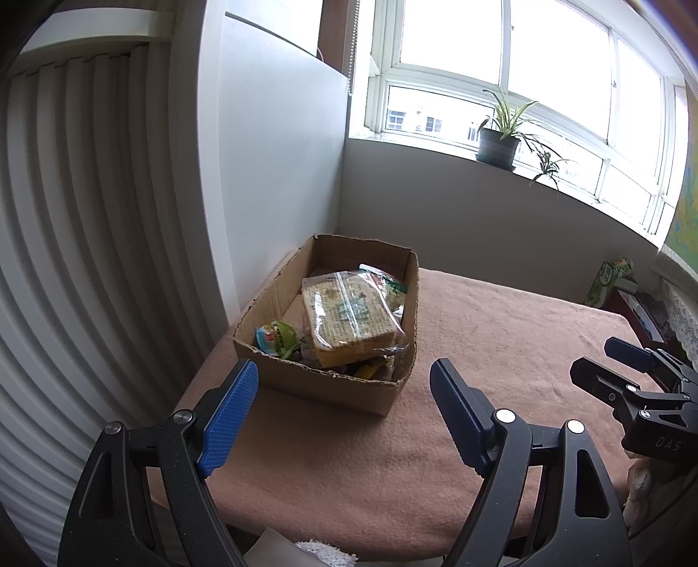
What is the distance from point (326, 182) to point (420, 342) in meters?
0.503

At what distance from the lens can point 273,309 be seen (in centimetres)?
31.8

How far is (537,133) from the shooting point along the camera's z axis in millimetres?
1070

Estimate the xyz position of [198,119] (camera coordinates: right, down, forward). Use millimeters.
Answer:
(-131, -153, 179)

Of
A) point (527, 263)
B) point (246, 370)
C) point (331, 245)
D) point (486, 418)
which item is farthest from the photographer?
point (527, 263)

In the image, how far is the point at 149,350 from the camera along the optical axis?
1.060 ft

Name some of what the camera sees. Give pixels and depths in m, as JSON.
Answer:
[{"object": "bread", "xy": [349, 314], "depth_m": 0.262}, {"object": "pink cloth", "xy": [501, 349], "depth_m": 0.324}, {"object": "green packet", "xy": [279, 338], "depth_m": 0.287}, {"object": "box", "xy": [331, 384], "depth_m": 0.215}]

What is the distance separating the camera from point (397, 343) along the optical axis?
0.821 feet

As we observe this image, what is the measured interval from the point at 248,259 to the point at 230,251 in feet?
0.177

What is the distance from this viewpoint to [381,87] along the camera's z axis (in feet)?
3.751

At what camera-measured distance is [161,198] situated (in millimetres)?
235

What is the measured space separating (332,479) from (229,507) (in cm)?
9.3

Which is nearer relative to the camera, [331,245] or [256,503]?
[256,503]

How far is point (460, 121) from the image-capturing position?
1.197 m

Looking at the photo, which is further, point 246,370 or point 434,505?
point 434,505

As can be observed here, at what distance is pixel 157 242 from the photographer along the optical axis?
27.7 centimetres

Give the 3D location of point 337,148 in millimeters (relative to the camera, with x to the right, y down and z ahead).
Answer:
(-19, -403, 689)

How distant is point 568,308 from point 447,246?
19.60 inches
